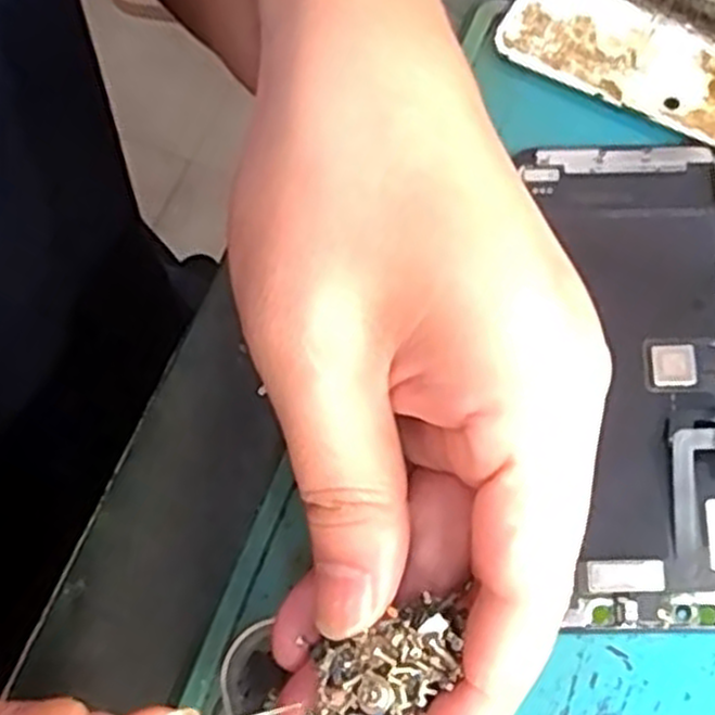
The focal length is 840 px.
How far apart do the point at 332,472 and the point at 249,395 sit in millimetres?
81

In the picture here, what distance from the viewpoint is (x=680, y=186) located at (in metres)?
0.253

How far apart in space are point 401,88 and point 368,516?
78mm

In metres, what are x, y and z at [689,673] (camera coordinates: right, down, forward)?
(0.083, 0.078, 0.193)

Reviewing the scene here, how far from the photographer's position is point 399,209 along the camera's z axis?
15.6cm

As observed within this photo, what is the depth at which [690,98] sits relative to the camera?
26.3 centimetres

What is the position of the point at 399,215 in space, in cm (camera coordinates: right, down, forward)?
(0.8, -2.2, 15.5)

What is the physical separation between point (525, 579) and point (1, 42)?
206 millimetres

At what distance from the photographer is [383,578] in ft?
0.540

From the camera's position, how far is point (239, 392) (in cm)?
24.1

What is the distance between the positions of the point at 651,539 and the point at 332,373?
102mm

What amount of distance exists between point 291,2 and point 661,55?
138 millimetres

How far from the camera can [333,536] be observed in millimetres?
167

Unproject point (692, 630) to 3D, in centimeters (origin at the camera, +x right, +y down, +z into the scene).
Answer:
(8.5, 6.8, 19.6)

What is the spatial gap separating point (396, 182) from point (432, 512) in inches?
2.61

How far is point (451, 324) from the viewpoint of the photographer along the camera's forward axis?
149mm

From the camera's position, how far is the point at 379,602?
0.164 m

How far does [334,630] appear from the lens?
164mm
